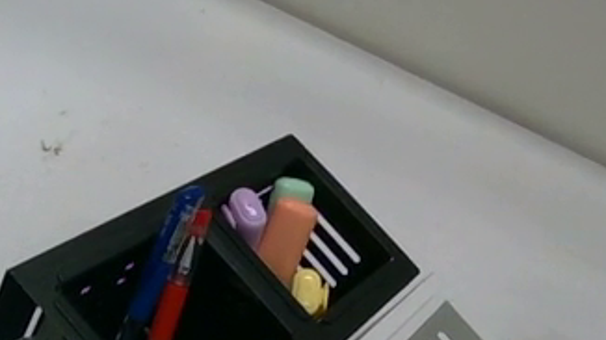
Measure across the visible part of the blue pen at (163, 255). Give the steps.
Physical size ≈ 7.1 cm
Edges: (131, 329), (194, 185)
Size in pixels = √((194 - 131)² + (329 - 185)²) = 157 px
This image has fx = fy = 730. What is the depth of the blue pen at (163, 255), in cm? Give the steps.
Depth = focal length × physical size / size in pixels = 730 × 7.1 / 157 = 33.0 cm
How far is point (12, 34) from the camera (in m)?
0.52
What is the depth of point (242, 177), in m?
0.36
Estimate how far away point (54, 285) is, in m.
0.28
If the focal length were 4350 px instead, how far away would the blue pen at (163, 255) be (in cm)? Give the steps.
Depth = focal length × physical size / size in pixels = 4350 × 7.1 / 157 = 196.7 cm
